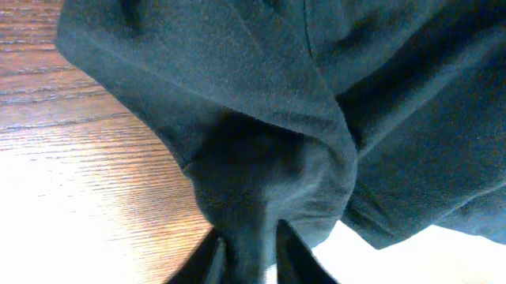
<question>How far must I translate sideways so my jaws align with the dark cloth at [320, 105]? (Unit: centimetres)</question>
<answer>right 2.9</answer>
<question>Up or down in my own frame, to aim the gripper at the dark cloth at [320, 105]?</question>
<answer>up</answer>
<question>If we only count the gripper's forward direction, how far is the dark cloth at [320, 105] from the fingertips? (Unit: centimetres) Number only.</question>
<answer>3.5</answer>
